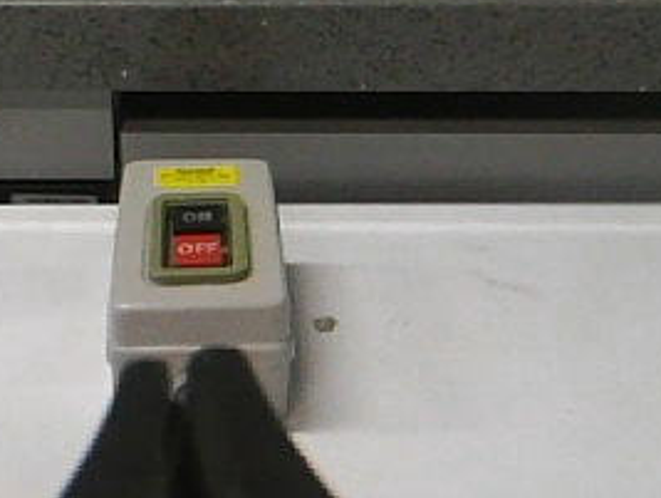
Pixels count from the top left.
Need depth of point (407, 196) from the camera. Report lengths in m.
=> Estimated at 0.546 m.
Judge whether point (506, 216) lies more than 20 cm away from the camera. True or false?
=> True
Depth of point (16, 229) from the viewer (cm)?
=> Its depth is about 50.9 cm.
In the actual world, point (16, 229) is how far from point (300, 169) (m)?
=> Just about 0.126 m.
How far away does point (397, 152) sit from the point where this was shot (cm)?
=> Its depth is about 53.4 cm.
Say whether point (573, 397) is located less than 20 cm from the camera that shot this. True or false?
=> False
